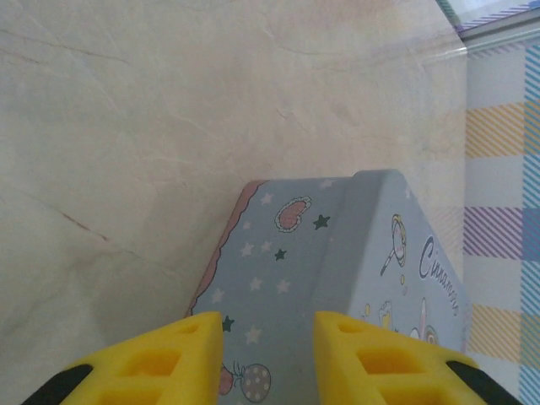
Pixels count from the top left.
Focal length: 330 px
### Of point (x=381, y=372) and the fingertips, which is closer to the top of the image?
the fingertips

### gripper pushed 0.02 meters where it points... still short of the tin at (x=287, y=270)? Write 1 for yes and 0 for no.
1

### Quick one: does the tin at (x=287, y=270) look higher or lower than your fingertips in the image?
higher

